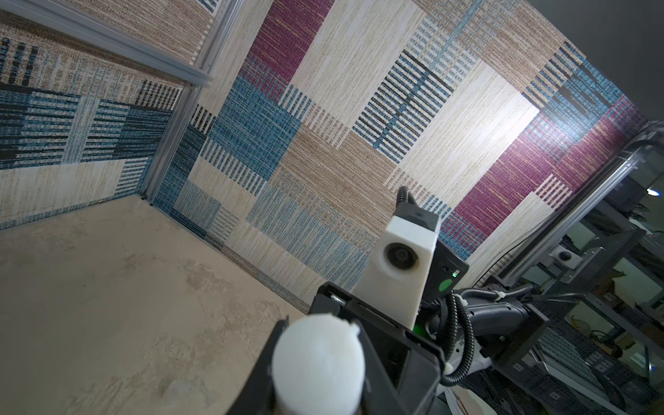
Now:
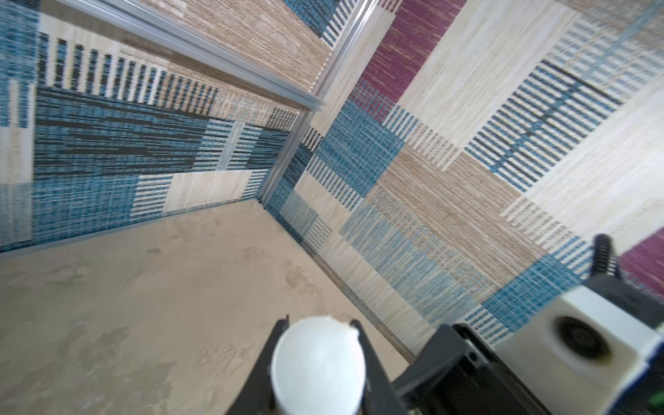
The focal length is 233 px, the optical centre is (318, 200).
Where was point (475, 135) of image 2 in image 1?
[360, 115]
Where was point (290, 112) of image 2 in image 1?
[169, 87]
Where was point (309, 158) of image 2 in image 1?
[202, 142]
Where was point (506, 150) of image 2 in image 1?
[383, 129]
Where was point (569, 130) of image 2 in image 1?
[423, 111]
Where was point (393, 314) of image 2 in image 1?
[307, 288]
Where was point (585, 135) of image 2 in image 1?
[433, 115]
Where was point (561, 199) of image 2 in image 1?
[422, 167]
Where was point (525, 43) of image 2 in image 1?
[390, 33]
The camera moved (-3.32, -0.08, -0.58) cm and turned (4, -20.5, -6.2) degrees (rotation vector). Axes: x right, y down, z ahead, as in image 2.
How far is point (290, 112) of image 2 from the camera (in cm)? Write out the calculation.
Same point in image 1: (169, 87)
Lens distortion: small, but non-square pixels can throw off triangulation
Depth by eye ≈ 70.5 cm
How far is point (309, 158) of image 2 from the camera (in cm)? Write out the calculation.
Same point in image 1: (202, 142)
Lens distortion: small
With the camera's turn undone = (202, 142) rotated by (-4, 20.5, 6.2) degrees = (300, 157)
Parallax in x = 300 − 309 = -9 px, too small to triangulate
Depth by eye ≈ 78.4 cm
